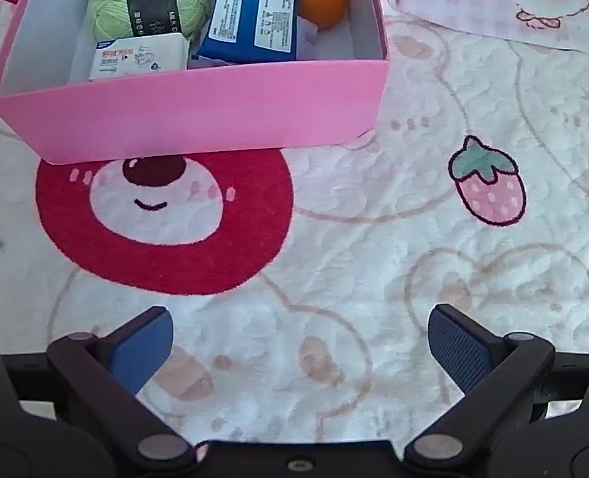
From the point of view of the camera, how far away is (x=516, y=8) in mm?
379

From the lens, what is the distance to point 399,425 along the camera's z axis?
289mm

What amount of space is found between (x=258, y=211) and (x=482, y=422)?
298 mm

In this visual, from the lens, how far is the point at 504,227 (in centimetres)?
34.2

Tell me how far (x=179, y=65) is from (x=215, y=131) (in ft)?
0.20

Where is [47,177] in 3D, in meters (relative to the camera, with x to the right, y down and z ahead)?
(-0.214, -0.051, 0.361)

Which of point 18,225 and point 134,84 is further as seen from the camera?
point 18,225

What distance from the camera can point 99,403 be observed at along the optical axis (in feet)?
0.22

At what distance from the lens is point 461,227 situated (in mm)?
344

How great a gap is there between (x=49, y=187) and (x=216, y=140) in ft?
0.50

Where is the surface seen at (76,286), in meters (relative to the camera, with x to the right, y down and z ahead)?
(-0.166, 0.038, 0.327)

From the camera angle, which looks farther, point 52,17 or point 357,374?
point 52,17

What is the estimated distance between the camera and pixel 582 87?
384mm

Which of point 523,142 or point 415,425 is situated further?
point 523,142

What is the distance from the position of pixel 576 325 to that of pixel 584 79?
10.02 inches

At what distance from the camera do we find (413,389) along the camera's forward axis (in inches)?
11.79

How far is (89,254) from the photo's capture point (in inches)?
13.25
